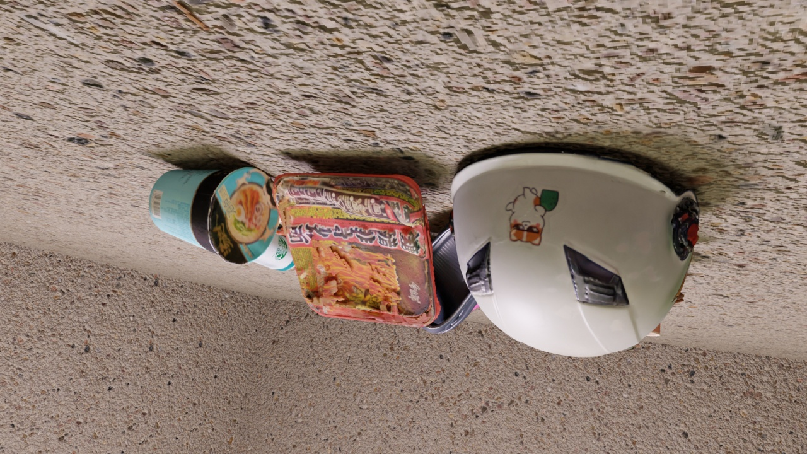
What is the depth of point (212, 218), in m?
0.62
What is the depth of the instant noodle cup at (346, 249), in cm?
62.0
